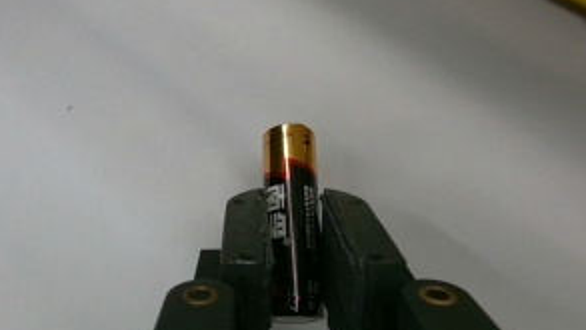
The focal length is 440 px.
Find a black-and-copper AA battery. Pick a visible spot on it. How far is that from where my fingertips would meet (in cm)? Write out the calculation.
Where the fingertips would meet: pixel (290, 225), depth ~ 11.2 cm
Black-and-copper AA battery: pixel (289, 139), depth ~ 9.4 cm
Forward = object depth - fingertip depth = 9.4 - 11.2 = -1.8 cm
Right of the fingertips ~ -0.2 cm
Down from the fingertips ~ -2.0 cm
Distance = sqrt(forward**2 + right**2 + down**2) = sqrt((-1.8)**2 + (-0.2)**2 + (-2.0)**2) = 2.7 cm
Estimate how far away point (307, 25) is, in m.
0.164
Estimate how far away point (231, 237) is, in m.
0.081
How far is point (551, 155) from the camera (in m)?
0.134
